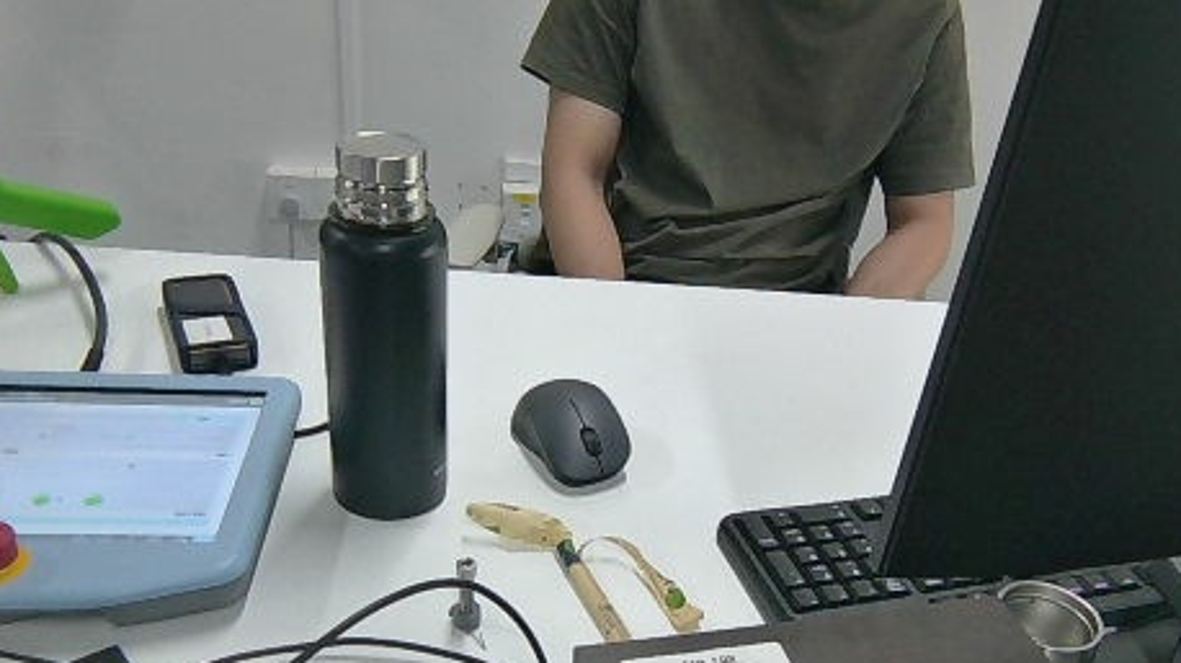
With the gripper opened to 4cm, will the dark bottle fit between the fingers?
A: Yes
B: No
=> B: No
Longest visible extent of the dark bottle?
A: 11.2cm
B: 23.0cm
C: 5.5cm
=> B: 23.0cm
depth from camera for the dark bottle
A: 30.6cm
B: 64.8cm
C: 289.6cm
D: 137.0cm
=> B: 64.8cm
